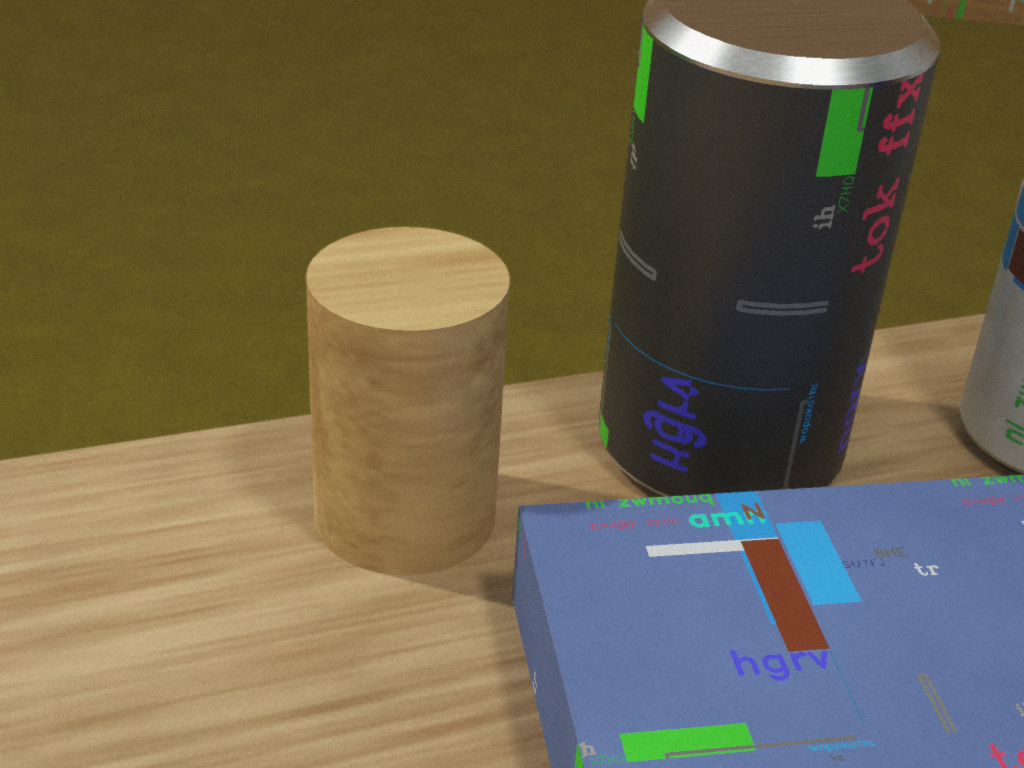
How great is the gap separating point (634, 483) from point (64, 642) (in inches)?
5.73

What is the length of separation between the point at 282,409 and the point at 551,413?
4.353 ft

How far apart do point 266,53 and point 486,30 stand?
1.406ft

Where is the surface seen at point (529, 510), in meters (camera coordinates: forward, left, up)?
(0.316, -0.004, -0.028)

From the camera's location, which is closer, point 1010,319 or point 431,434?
point 431,434

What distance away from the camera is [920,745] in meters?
0.27

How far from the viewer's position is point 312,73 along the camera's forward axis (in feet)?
8.25

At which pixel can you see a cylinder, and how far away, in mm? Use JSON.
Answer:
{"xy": [406, 396], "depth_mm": 309}

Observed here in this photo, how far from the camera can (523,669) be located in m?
0.32

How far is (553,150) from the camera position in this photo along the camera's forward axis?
231.1 centimetres

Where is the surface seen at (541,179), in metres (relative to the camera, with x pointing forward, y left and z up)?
(2.223, -0.046, 0.318)

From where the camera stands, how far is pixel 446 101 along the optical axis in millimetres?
2447

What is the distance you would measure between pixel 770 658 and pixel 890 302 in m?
1.76

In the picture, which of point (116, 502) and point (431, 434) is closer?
point (431, 434)

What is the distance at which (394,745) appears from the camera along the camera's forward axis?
29.6 centimetres

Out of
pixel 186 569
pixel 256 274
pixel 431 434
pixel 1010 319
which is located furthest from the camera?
pixel 256 274

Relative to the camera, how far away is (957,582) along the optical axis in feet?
1.00

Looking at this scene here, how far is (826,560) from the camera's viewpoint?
30.7 cm
